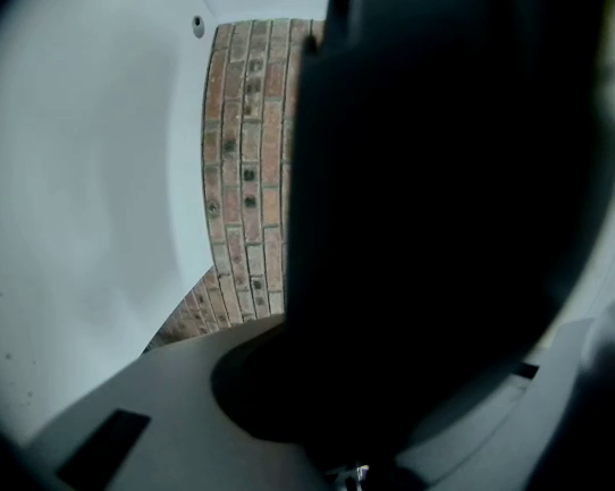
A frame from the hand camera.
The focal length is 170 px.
**Give me the depth of pixel [177, 159]. Measure in centimetres. Roughly is fine. Say it as you would aloud.**
Forty centimetres

**What's the distance to pixel [241, 271] from the camera position, in centimetres? Roughly is fine. Say it as you would aloud.**
Seventy-one centimetres

**Check which of pixel [278, 79] and pixel [191, 313] is farther from the camera.**
Pixel [191, 313]

**Looking at this photo, what's the depth of pixel [228, 220], in centimetres? Roughly is fine. Say it as you would aloud.**
Sixty-one centimetres

**Is the separation between pixel [198, 305] and the camera under 36 centimetres? Yes or no?**
No

**Between pixel [191, 313] and pixel [278, 79], what's the distance, in centimetres? Roughly is fine. Say it as you would aloud.**
One hundred eight centimetres

